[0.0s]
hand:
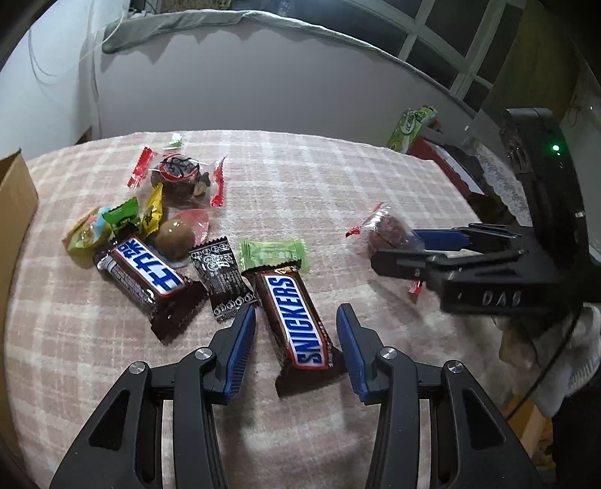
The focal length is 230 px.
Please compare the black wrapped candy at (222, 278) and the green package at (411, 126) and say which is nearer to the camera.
black wrapped candy

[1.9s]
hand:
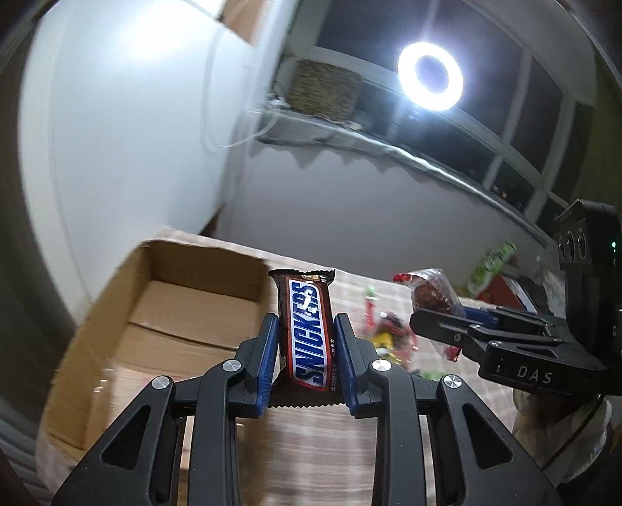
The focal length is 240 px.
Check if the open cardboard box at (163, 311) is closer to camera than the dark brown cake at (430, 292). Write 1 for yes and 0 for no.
0

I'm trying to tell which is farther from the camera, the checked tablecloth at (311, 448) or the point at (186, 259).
point at (186, 259)

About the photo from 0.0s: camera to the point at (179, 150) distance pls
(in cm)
21.0

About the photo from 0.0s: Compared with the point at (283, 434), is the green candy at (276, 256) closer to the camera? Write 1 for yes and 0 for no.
0

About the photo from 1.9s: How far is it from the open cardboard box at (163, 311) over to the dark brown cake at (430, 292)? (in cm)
27.2

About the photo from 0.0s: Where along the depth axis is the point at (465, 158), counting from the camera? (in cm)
82.1

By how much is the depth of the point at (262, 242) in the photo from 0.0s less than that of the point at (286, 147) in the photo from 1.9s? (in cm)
50.8

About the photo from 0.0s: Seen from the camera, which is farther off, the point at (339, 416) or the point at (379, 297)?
point at (379, 297)

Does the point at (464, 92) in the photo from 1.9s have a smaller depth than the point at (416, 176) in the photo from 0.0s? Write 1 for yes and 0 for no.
0

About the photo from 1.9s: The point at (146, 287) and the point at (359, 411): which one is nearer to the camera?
point at (359, 411)

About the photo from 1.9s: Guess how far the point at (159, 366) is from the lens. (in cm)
18.9

